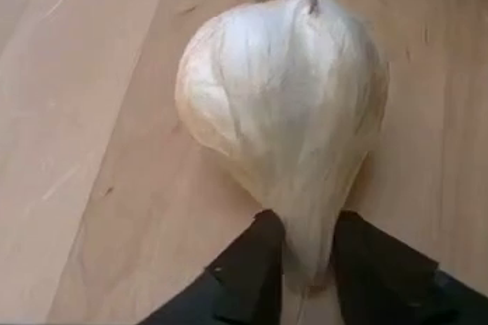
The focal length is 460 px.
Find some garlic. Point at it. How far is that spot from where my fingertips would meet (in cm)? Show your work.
Where the fingertips would meet: at (308, 241), depth ≈ 11.0 cm
Garlic: at (282, 81), depth ≈ 9.6 cm
Forward = object depth - fingertip depth = 9.6 - 11.0 = -1.4 cm
Right of the fingertips ≈ -0.7 cm
Down from the fingertips ≈ -3.6 cm
Straight-line distance = √(forward² + right² + down²) = √((-1.4)² + (-0.7)² + (-3.6)²) = 3.9 cm
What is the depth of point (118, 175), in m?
0.118
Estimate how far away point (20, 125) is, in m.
0.126
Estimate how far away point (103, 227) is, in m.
0.113
